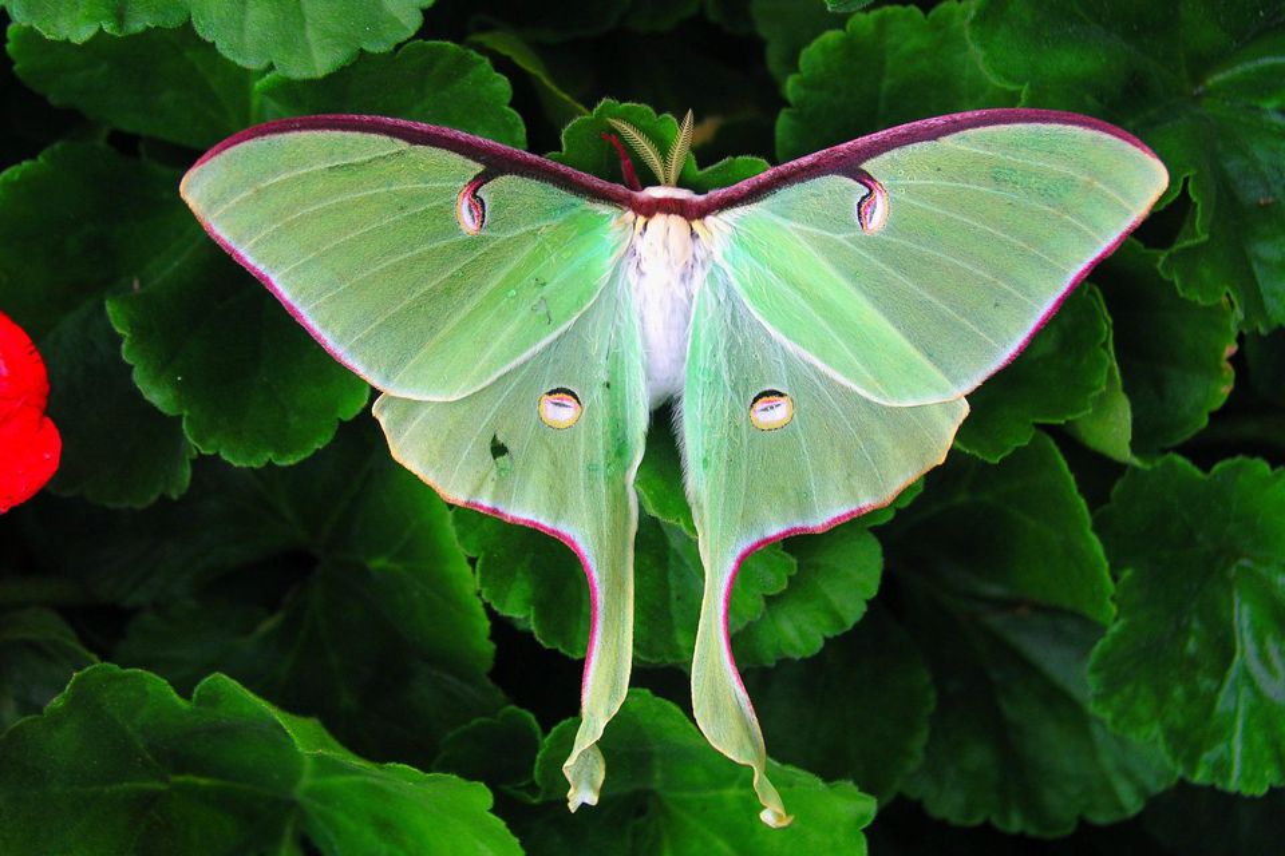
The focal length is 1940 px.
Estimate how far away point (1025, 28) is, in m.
0.228
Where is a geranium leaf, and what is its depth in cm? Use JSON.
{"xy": [325, 594], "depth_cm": 25.7}
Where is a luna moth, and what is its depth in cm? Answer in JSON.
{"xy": [684, 317], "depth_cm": 19.8}
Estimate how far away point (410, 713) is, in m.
0.245
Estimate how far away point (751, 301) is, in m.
0.195
